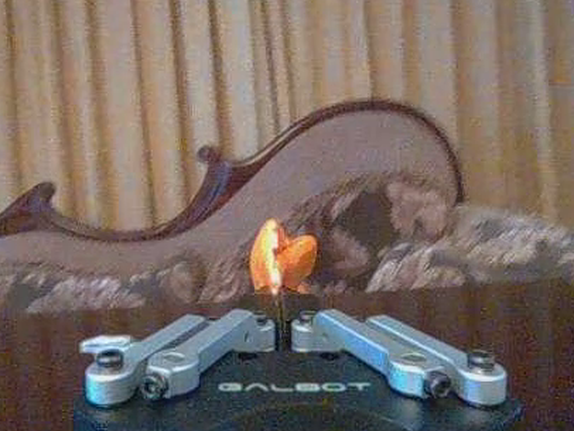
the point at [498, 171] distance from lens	239 centimeters
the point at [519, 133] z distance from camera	238 centimeters
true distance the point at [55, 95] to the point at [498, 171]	190 centimeters
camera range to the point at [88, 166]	228 centimeters
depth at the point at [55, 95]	223 centimeters
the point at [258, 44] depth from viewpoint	223 centimeters
